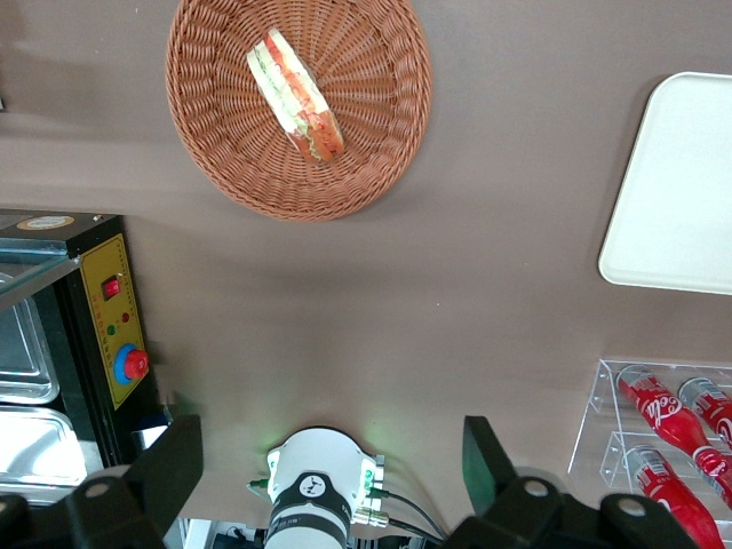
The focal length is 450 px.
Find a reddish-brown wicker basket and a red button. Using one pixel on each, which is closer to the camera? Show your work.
Reddish-brown wicker basket: pixel (229, 172), depth ≈ 54.6 cm
Red button: pixel (136, 364), depth ≈ 62.6 cm
Depths: 54.6 < 62.6
Closer: reddish-brown wicker basket
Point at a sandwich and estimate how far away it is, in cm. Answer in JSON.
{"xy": [296, 95], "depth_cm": 44.3}
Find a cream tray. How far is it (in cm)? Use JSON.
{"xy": [675, 183], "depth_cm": 55.7}
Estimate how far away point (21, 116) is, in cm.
56.8
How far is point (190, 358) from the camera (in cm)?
70.8
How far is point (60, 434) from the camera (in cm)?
64.4
